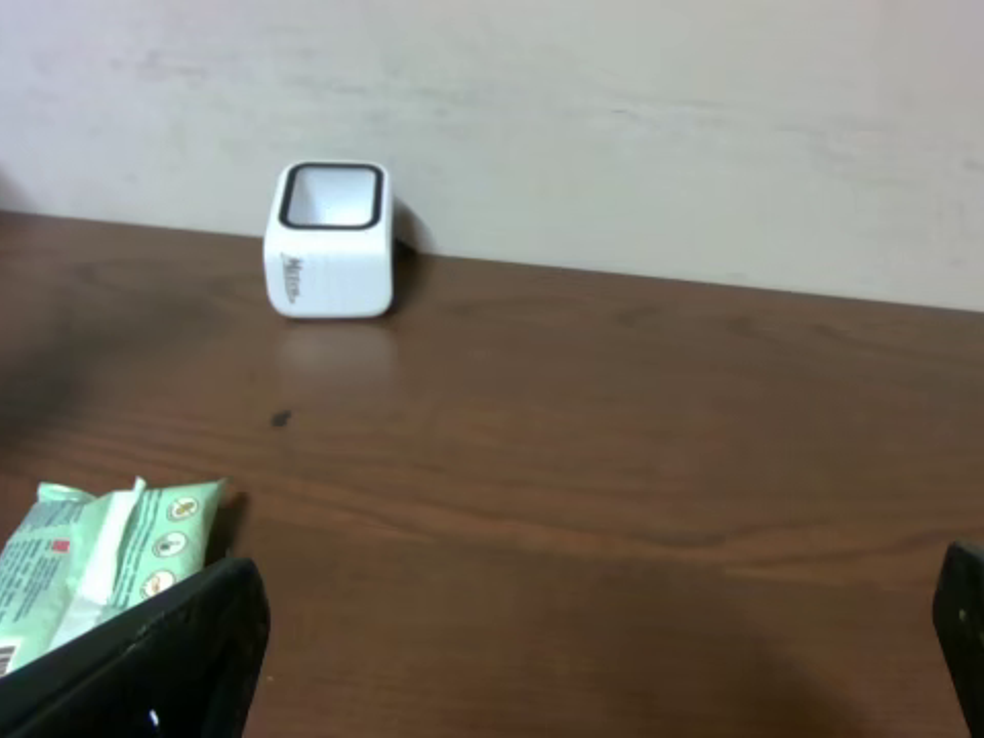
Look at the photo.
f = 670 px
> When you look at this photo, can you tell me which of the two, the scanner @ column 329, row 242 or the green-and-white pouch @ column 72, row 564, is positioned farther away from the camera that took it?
The scanner.
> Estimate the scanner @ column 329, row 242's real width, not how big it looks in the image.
89 mm.
